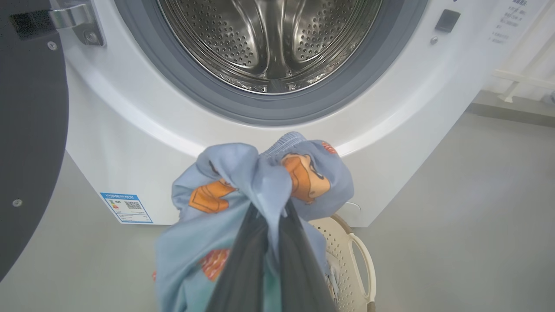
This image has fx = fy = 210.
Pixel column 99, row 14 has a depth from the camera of 21 centimeters.
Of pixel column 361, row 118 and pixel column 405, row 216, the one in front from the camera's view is pixel column 361, row 118.
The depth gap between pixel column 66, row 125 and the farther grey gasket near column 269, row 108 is 10 centimeters.
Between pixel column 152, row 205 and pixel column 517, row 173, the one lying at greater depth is pixel column 517, row 173.
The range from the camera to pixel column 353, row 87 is 29 centimeters.
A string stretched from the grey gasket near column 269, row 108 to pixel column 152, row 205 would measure 31 centimeters.
